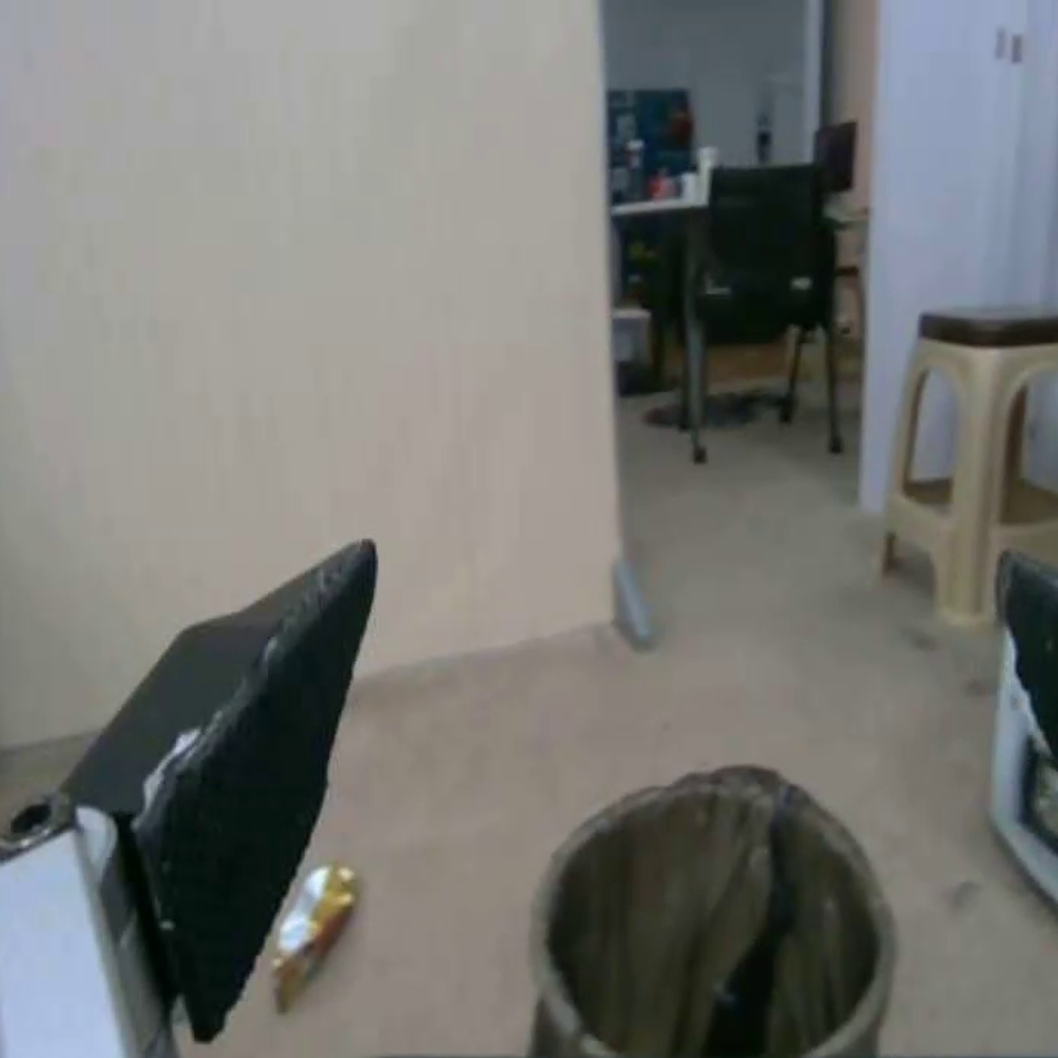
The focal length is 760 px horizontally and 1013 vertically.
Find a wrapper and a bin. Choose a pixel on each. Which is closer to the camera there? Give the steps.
Wrapper: pixel (311, 928), depth ~ 90.2 cm
Bin: pixel (711, 925), depth ~ 66.5 cm
Comparison: 66.5 < 90.2
Answer: bin
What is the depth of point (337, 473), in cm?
140.5
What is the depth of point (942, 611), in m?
1.575
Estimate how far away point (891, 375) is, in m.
1.981
